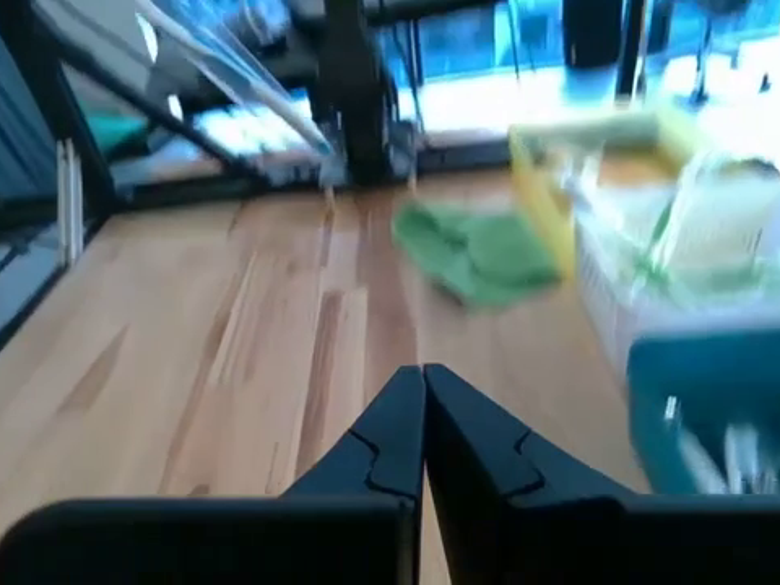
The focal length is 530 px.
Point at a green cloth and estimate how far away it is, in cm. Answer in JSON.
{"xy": [478, 251], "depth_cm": 51.6}
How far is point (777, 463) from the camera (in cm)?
30.2
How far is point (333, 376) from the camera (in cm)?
42.2
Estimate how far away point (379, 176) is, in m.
0.673
